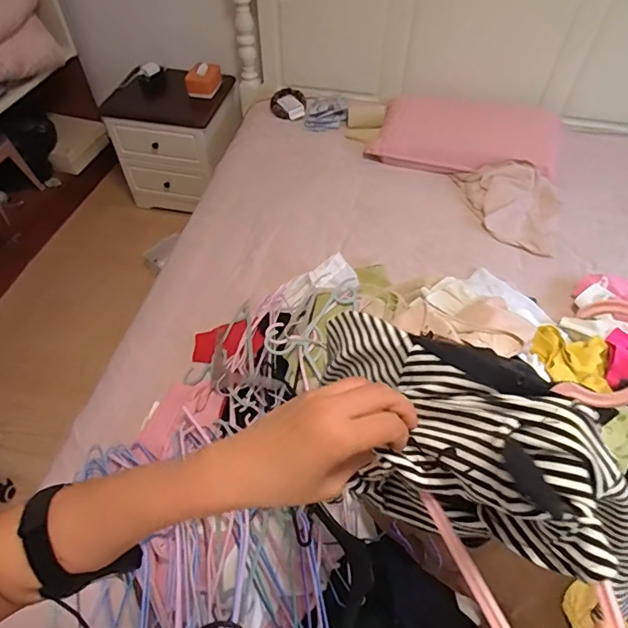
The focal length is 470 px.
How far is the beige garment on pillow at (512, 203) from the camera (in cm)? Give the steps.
Edges: (454, 182), (552, 182)
Actual size ≈ 31.4 cm
Size in pixels = 552 - 454 = 98 px
Distance from the camera = focal length × actual size / size in pixels = 470 × 31.4 / 98 = 150.6 cm
